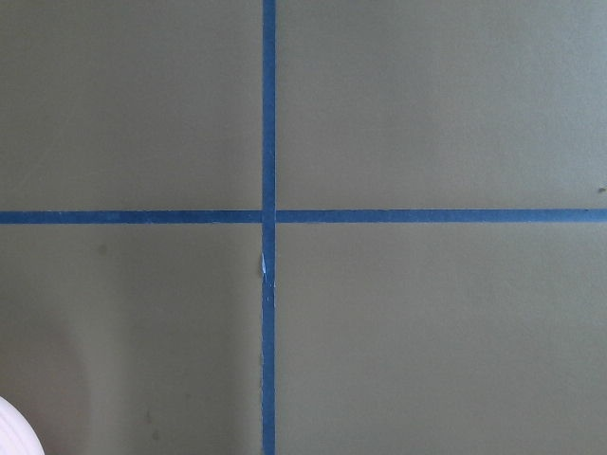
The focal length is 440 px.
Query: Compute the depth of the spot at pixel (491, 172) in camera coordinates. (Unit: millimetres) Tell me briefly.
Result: The camera sees the spot at pixel (491, 172) at a depth of 341 mm.
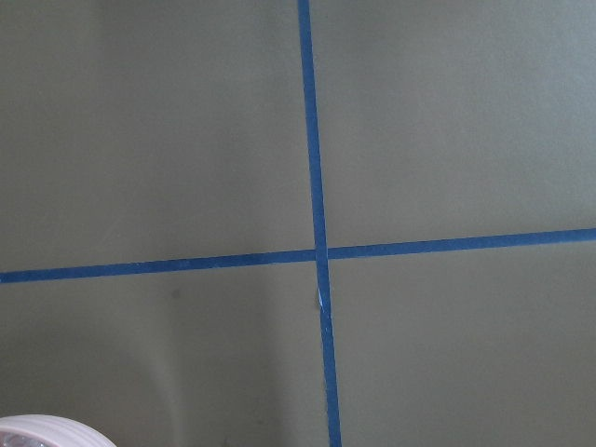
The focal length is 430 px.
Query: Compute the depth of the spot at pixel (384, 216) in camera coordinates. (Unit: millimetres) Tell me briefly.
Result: The camera sees the spot at pixel (384, 216) at a depth of 373 mm.
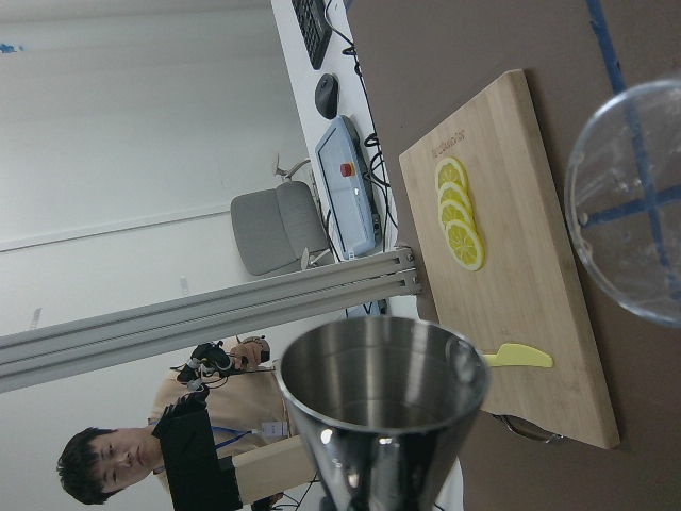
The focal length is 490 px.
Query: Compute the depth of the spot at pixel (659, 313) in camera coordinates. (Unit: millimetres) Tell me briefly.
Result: The camera sees the spot at pixel (659, 313) at a depth of 132 mm.
